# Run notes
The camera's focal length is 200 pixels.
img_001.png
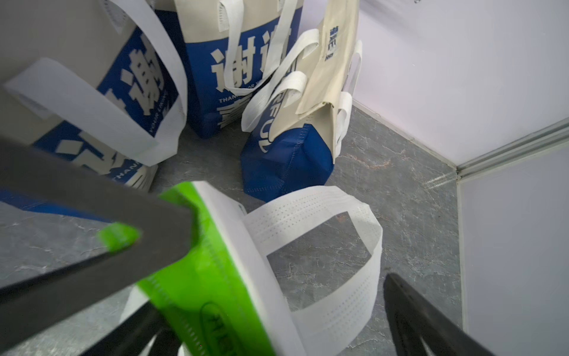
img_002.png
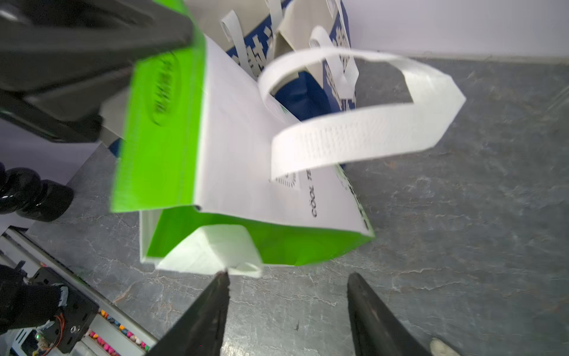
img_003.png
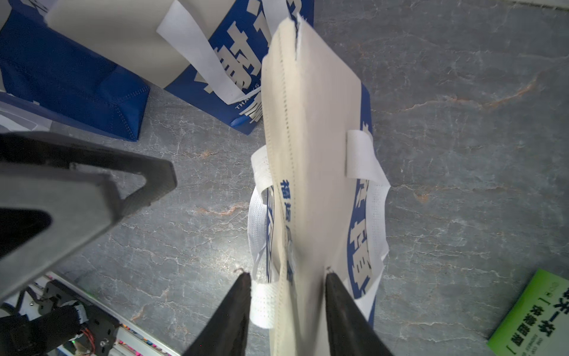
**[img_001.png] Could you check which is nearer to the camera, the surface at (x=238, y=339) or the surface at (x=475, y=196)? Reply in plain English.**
The surface at (x=238, y=339) is closer to the camera.

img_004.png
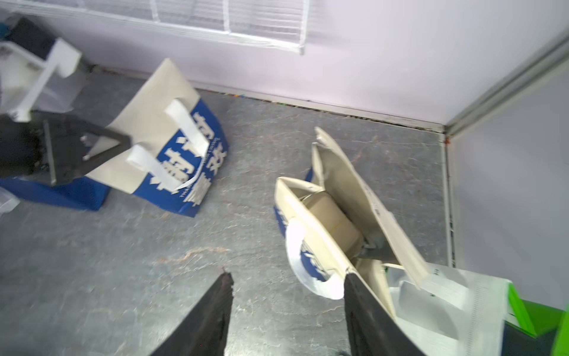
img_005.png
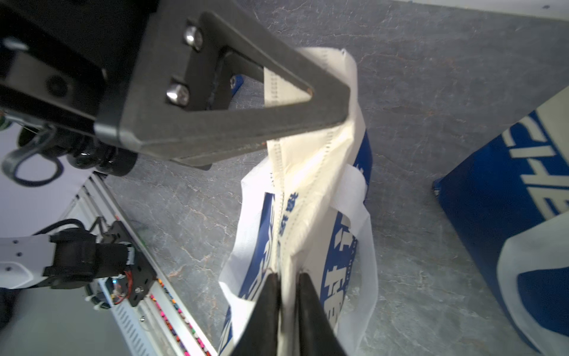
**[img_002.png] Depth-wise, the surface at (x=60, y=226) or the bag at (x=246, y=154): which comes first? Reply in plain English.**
Should be the bag at (x=246, y=154).

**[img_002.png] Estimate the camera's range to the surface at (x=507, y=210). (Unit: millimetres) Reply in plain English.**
The surface at (x=507, y=210) sits about 311 mm away.

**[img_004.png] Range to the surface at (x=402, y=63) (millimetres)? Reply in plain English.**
Its depth is about 439 mm.

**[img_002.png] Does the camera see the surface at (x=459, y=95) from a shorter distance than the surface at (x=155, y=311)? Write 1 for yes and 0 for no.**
1

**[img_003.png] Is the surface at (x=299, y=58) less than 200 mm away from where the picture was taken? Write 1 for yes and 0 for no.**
1

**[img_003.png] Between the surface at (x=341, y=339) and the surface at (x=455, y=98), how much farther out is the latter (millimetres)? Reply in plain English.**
245 mm, approximately.

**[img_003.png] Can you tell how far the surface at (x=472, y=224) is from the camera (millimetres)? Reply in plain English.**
About 292 mm from the camera.

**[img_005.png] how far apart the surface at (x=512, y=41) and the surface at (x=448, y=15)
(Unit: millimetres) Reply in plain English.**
About 109 mm apart.

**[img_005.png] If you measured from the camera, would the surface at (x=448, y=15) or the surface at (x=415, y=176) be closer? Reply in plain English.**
It looks like the surface at (x=415, y=176) is nearer.

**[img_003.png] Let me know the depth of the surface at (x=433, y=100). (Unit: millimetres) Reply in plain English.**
Approximately 312 mm.

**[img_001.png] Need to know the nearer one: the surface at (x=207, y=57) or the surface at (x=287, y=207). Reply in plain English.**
That would be the surface at (x=287, y=207).

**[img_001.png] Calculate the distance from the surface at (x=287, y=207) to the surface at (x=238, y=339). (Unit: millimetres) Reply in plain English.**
I'd say 64 mm.

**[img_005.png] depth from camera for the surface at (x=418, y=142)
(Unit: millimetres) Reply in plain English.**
The surface at (x=418, y=142) sits about 318 mm away.

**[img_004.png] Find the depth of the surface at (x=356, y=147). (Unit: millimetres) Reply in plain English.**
The surface at (x=356, y=147) sits about 558 mm away.

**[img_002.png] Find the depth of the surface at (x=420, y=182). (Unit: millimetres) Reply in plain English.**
Its depth is about 357 mm.

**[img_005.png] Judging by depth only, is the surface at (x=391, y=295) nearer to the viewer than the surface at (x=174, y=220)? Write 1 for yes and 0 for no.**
1

